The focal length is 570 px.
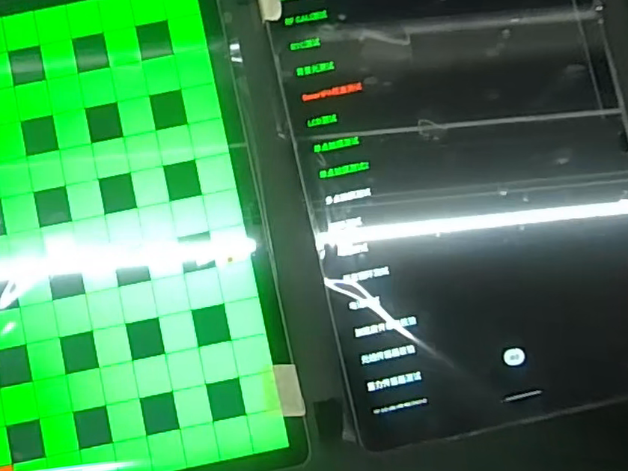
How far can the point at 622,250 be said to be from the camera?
0.312 meters

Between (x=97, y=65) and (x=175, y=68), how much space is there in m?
0.039

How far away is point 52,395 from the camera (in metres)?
0.263

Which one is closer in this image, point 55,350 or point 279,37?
point 55,350

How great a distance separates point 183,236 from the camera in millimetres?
277

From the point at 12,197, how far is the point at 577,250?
0.925 feet

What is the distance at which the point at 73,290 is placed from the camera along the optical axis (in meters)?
0.269

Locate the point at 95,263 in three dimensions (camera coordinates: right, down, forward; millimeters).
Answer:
(-108, 14, 271)

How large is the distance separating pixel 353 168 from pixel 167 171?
93 millimetres

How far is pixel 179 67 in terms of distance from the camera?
0.926 ft

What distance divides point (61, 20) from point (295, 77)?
0.121 meters

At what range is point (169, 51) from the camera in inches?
11.13

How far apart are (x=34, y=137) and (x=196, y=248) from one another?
98mm

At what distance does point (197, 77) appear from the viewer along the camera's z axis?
28.3 cm

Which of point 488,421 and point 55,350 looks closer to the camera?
point 55,350

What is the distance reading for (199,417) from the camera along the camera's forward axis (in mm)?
271

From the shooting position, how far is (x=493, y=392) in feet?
0.969

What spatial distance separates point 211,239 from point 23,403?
4.74 inches

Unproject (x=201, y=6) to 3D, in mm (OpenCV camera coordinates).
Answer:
(-58, -116, 287)

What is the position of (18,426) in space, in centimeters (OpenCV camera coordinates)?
(-14.3, 9.2, 26.0)
